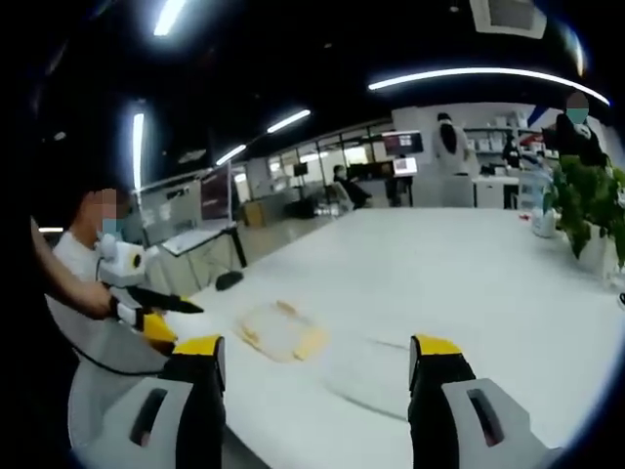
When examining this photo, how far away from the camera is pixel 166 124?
280.5cm

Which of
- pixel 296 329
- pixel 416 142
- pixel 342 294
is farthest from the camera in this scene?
pixel 416 142

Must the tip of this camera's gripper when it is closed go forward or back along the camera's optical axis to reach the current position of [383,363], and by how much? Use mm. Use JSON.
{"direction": "forward", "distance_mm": 117}

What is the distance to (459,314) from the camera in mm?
283

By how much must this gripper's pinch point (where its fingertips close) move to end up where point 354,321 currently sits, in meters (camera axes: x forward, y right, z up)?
(0.221, 0.060, -0.091)

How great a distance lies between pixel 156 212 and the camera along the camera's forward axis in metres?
4.142

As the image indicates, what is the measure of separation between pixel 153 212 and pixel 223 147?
100.52 inches

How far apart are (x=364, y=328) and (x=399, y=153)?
10.855 ft

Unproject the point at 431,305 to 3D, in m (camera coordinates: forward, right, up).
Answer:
(0.332, 0.218, -0.121)

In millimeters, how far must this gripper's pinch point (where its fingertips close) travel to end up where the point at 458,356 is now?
82

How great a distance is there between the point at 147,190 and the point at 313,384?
5853 mm

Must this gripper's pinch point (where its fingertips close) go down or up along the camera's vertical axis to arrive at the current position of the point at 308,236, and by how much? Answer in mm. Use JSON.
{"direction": "up", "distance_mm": 73}

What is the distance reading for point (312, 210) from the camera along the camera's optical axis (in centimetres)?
523.5

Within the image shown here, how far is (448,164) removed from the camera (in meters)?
1.981

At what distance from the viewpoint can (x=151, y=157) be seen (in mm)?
3477

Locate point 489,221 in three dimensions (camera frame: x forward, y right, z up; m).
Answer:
(0.638, 0.734, 0.082)

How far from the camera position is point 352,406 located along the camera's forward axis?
0.625 ft

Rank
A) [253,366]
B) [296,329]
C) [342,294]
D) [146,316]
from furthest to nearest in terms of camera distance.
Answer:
[342,294] > [296,329] > [253,366] > [146,316]

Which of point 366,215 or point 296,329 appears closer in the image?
point 296,329

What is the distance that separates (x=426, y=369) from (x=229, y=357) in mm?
347

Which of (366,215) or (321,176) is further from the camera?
(321,176)

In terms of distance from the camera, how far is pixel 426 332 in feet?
0.902

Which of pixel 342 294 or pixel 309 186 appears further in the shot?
pixel 309 186

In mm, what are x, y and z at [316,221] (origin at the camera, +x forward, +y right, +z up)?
(4666, 35, 441)

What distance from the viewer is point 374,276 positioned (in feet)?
1.606

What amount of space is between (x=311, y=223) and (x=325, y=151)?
2.214m

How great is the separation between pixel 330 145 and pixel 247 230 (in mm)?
3189
